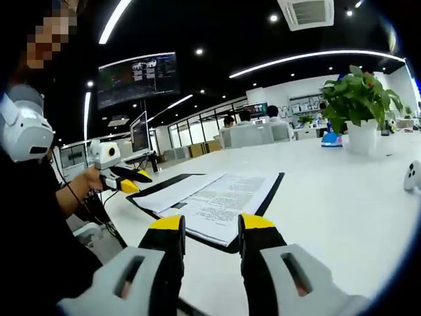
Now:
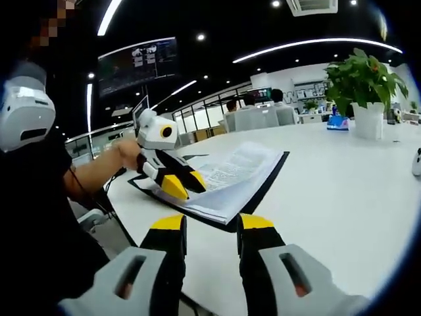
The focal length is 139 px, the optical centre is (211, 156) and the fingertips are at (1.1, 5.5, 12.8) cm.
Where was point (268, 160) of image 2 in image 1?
[265, 181]
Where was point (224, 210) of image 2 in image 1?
[224, 233]
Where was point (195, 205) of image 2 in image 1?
[196, 227]
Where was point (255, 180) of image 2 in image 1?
[253, 202]
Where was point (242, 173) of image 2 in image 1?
[240, 195]
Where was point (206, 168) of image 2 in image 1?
[204, 190]
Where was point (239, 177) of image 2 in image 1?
[237, 199]
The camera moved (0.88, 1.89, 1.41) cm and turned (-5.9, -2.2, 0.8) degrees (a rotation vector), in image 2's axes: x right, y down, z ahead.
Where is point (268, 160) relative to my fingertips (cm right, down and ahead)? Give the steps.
In image 1: (265, 181)
Lens distortion: small
With the camera's turn undone = (265, 181) rotated by (5.9, 2.2, -0.8) degrees = (271, 166)
Parallax in y = 166 - 160 = 6 px, too small to triangulate
Depth ≈ 32.3 cm
Right of the camera ≈ 14.3 cm
Down from the camera ≈ 1.1 cm
From the fingertips = (right, down, depth) - fingertips = (14.3, 1.1, 32.3) - (1.1, 5.5, 12.8) = (13.2, -4.4, 19.5) cm
Between the fingers? no
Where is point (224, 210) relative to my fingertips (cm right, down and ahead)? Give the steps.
In image 1: (224, 233)
Lens distortion: too large to triangulate
Depth ≈ 17.7 cm
Right of the camera ≈ 1.8 cm
Down from the camera ≈ 7.4 cm
From the fingertips = (right, down, depth) - fingertips = (1.8, 7.4, 17.7) - (1.1, 5.5, 12.8) = (0.7, 1.9, 4.9) cm
Between the fingers? no
